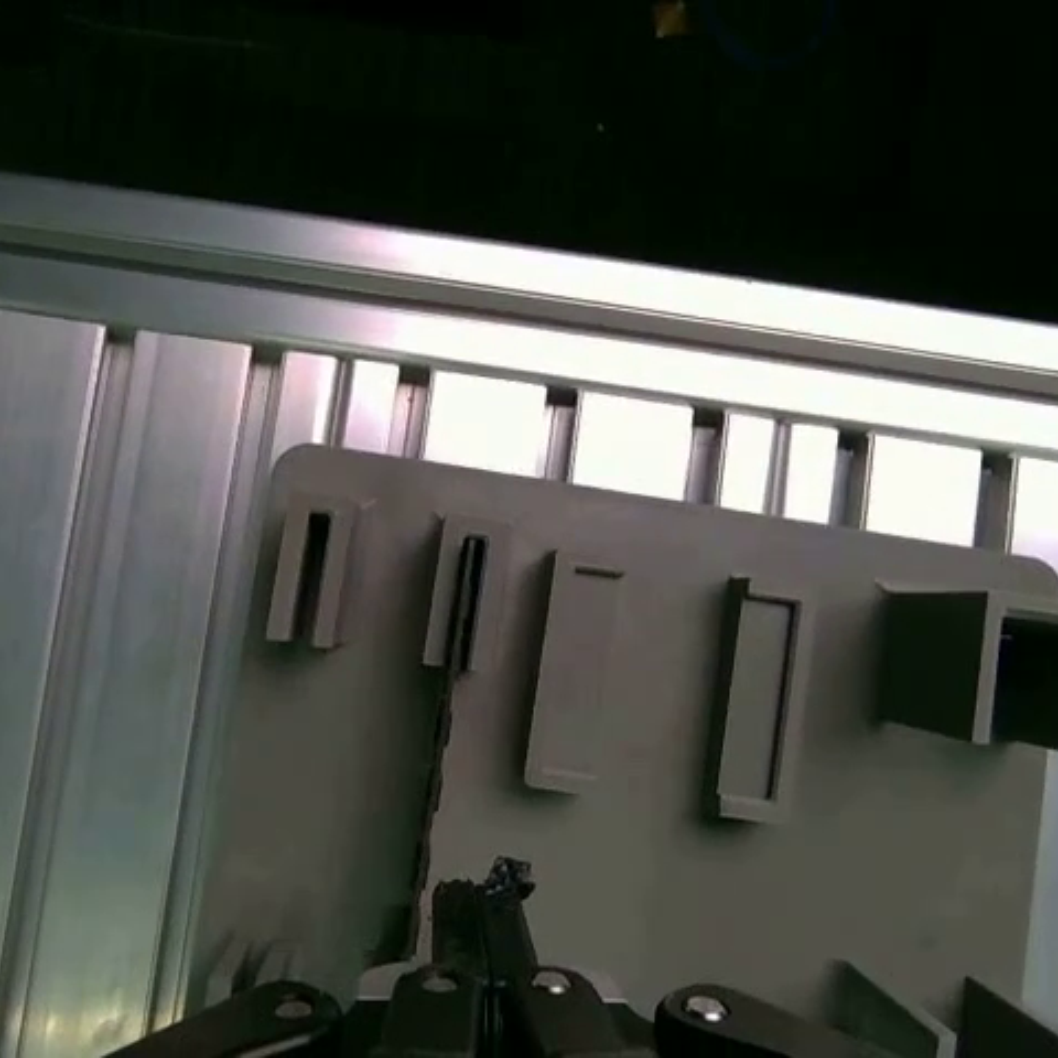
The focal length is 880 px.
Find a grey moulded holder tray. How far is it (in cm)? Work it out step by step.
Position in the image: (704, 699)
Opposite edges: (228, 717), (1037, 832)
Span in the image = sqrt((1037 - 228)^2 + (832 - 717)^2) = 817 px
Actual span: about 21.0 cm
Depth = focal length * actual span / span in the image = 880 * 21.0 / 817 = 22.6 cm
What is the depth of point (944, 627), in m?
0.202
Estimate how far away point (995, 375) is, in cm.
23.8
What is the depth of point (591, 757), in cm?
21.3
